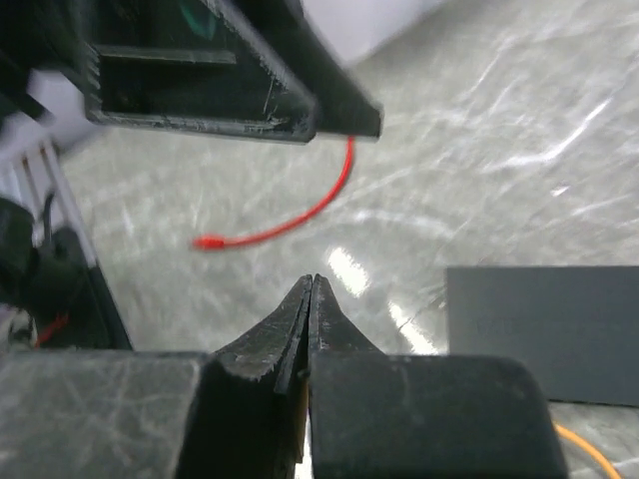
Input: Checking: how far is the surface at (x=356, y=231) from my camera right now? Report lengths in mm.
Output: 394 mm
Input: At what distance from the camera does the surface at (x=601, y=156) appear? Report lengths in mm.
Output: 372 mm
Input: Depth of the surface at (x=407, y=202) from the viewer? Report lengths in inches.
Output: 15.6 in
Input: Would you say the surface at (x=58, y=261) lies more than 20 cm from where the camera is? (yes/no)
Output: yes
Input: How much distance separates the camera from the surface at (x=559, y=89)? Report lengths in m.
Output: 0.422 m
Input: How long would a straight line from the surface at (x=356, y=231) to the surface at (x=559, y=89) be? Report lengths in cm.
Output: 27.3 cm
